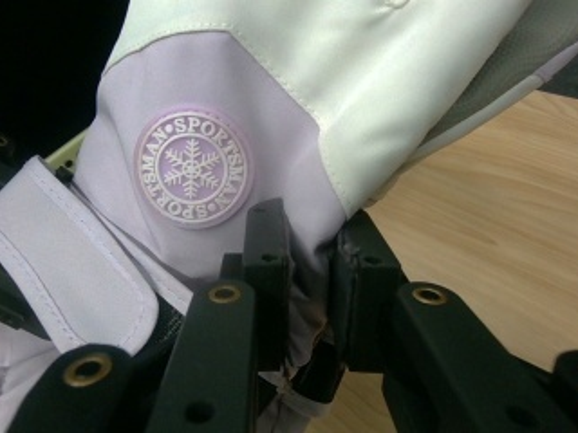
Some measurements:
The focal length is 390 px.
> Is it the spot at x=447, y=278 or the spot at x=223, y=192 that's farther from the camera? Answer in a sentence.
Between the spot at x=447, y=278 and the spot at x=223, y=192, the object deeper in the scene is the spot at x=447, y=278.
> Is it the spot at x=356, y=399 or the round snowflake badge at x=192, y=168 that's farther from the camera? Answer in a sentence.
Between the spot at x=356, y=399 and the round snowflake badge at x=192, y=168, the object deeper in the scene is the spot at x=356, y=399.
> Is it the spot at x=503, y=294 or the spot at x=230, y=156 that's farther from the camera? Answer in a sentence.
Between the spot at x=503, y=294 and the spot at x=230, y=156, the object deeper in the scene is the spot at x=503, y=294.
